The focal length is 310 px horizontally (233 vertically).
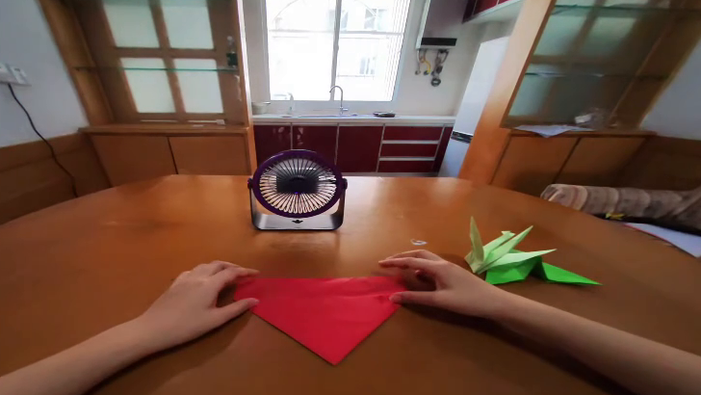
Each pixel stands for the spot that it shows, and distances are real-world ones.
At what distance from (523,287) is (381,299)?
0.639ft

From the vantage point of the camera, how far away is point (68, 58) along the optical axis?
4.918 feet

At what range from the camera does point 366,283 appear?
379 mm

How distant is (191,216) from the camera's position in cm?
54.7

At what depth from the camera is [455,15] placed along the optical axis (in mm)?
3358

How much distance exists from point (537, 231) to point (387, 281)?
39.9 centimetres

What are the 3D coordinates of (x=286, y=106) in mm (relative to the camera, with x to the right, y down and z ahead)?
(-676, -1227, 3327)

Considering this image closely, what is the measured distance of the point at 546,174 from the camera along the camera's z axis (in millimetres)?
2126

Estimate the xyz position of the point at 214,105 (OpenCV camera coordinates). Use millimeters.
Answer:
(-817, -725, 1864)

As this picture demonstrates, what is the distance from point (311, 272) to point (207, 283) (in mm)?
181

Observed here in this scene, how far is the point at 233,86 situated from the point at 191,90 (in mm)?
313

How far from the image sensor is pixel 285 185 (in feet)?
1.702

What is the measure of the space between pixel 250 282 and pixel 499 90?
214.0 centimetres

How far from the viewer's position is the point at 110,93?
1.741m

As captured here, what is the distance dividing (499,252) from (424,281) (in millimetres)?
110

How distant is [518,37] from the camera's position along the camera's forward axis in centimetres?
194.5

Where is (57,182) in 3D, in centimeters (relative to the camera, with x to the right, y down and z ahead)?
(-137.4, -10.1, 129.2)

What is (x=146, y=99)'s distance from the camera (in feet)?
5.887
